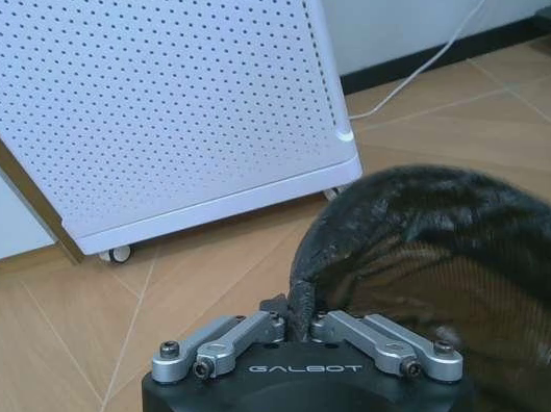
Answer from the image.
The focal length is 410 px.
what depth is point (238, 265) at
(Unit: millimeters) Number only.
725

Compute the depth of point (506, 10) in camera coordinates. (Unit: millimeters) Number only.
1050

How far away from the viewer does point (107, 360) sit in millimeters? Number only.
638

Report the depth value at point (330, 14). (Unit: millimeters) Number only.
1054

